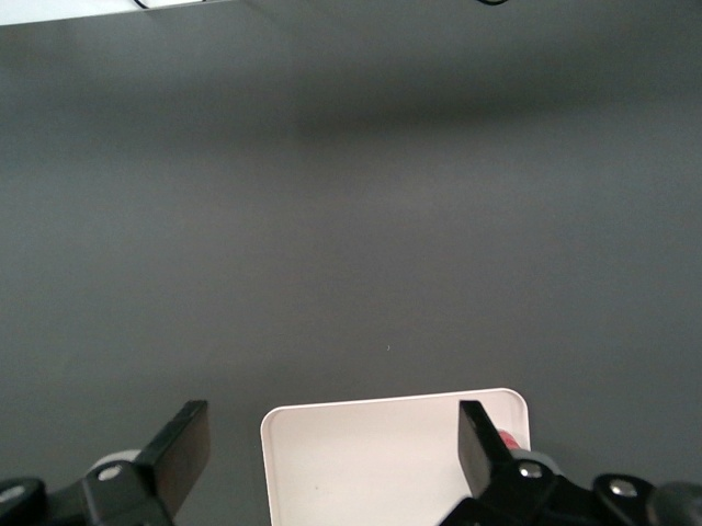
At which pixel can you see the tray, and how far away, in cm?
[373, 460], 61.1 cm

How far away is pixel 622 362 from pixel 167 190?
0.70 metres

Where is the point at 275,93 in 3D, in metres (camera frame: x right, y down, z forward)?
(-0.113, -0.241, 0.595)

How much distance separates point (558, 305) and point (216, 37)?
2.024 feet

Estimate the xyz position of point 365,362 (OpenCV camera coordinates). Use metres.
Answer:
(0.014, 0.142, 0.607)

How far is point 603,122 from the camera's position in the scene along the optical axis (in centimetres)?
58.8

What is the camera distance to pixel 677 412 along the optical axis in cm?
60.2

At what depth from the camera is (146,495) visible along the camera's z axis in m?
0.10

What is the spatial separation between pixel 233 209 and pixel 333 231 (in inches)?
5.81

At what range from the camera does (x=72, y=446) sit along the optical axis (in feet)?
2.04

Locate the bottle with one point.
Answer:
(507,441)

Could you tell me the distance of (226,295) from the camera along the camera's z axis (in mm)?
608

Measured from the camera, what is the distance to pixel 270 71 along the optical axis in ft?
1.95

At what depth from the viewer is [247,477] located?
2.025 feet

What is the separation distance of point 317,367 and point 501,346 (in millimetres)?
266

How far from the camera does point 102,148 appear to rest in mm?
603
